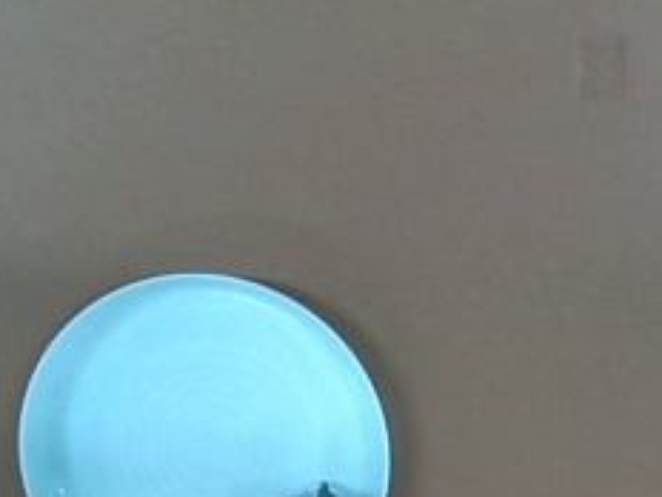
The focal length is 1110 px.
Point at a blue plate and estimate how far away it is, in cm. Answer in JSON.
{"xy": [195, 401], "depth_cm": 56.0}
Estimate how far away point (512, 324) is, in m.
0.55
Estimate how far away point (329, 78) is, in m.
0.53
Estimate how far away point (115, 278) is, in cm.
54.9
